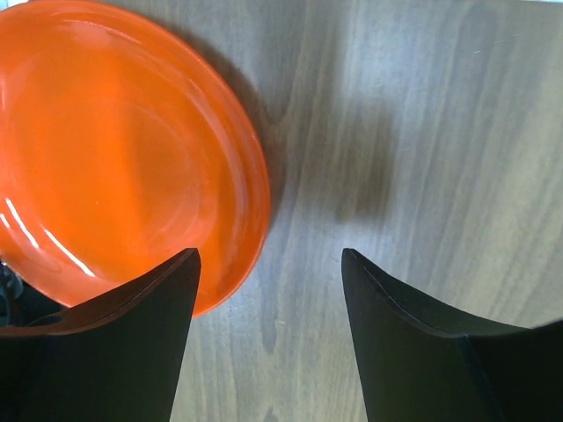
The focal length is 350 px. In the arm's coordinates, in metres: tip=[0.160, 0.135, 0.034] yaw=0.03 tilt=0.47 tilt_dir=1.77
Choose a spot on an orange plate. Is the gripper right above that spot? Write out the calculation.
Orange plate: at (132, 160)
Spot straight below the gripper: (275, 232)
Offset right in the image: about -0.067 m
Offset up in the image: about 0.037 m
Image right, in the arm's axes = (cos(yaw), sin(yaw)) = (cos(0.03), sin(0.03)) = (1.000, 0.030)
Image up, in the arm's axes = (-sin(yaw), cos(yaw)) = (-0.030, 1.000)
Move = offset right * image right + offset up * image up = -0.067 * (1.000, 0.030) + 0.037 * (-0.030, 1.000) = (-0.068, 0.035) m
New position = tip + move = (0.160, 0.135) + (-0.068, 0.035) = (0.092, 0.170) m
Length of the move = sqrt((-0.068)^2 + 0.035^2) = 0.076 m
Lined up (within 0.02 m)? 0.076 >= 0.02, so no
